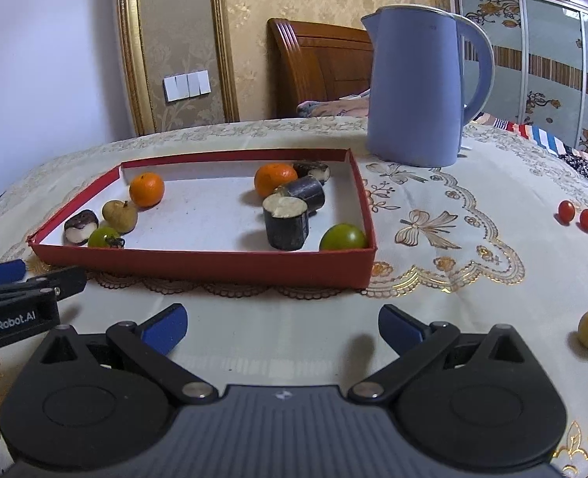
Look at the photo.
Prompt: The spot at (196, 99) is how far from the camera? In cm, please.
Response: 93.2 cm

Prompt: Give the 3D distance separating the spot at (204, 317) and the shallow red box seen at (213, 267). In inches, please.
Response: 1.3 in

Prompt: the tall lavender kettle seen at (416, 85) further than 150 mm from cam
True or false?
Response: True

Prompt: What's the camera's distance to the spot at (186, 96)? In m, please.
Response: 0.897 m

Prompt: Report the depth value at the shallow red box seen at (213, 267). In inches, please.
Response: 7.3 in

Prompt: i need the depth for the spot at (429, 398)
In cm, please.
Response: 5.1 cm

